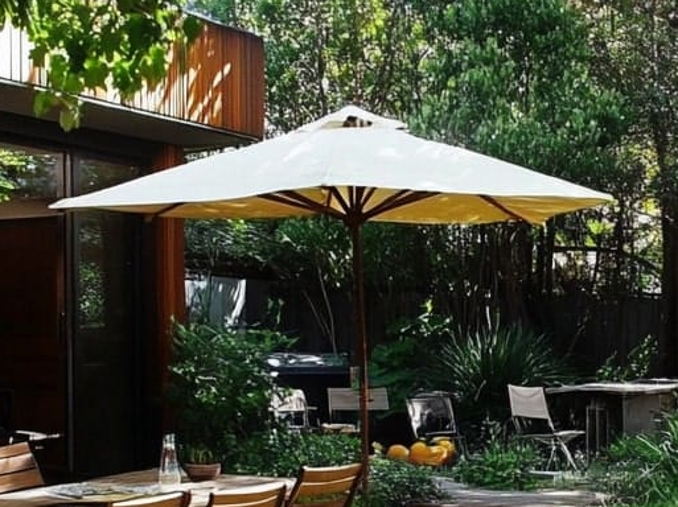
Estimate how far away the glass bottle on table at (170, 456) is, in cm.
623.0
